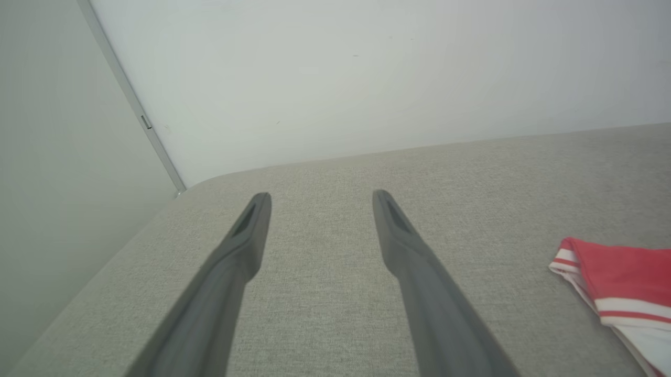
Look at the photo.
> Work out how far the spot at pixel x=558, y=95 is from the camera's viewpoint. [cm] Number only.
55
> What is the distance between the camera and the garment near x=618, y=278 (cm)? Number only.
17
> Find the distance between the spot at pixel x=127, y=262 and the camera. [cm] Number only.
32
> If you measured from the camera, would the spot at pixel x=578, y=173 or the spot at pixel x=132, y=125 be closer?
spot at pixel x=578, y=173
